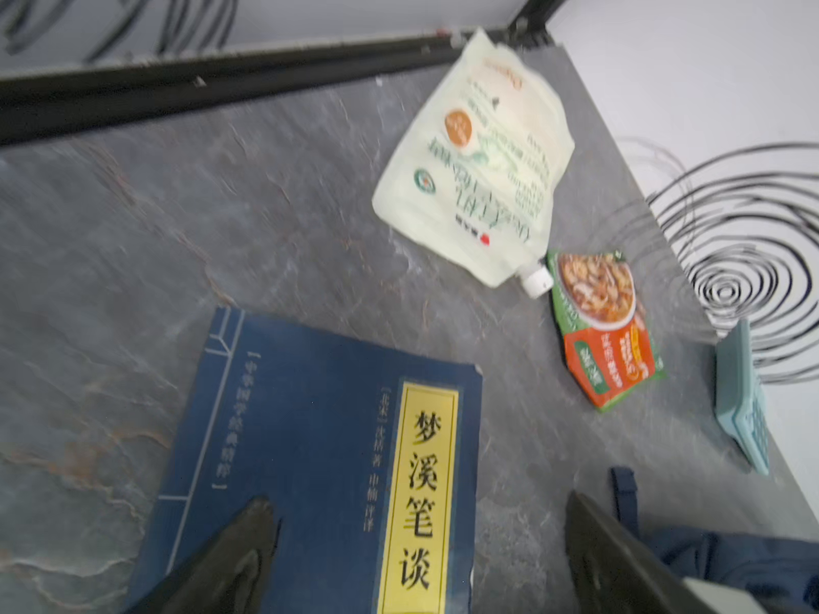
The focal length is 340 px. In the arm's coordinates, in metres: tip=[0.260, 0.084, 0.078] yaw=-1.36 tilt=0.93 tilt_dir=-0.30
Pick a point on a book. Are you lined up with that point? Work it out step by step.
Book: at (316, 425)
Spot straight below the gripper: (331, 482)
Offset right in the image ≈ -0.008 m
Offset up in the image ≈ 0.021 m
Image right, in the arm's axes = (cos(yaw), sin(yaw)) = (cos(-1.36), sin(-1.36)) = (0.209, -0.978)
Image up, in the arm's axes = (-sin(yaw), cos(yaw)) = (0.978, 0.209)
Move = offset right · image right + offset up · image up = -0.008 · (0.209, -0.978) + 0.021 · (0.978, 0.209) = (0.019, 0.012) m
Target = tip + move = (0.260, 0.084) + (0.019, 0.012) = (0.279, 0.096) m
Distance to move = √(0.019² + 0.012²) = 0.022 m
Lined up (within 0.02 m)? 0.022 ≥ 0.02, so no
